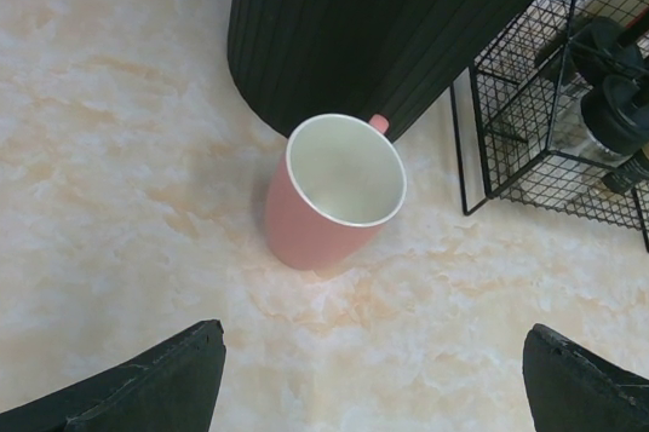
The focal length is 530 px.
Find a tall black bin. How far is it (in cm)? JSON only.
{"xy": [357, 46], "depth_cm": 33.7}
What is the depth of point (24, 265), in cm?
33.0
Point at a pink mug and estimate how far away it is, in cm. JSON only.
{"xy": [336, 194], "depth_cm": 41.6}
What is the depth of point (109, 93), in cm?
39.6
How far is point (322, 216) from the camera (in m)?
0.313
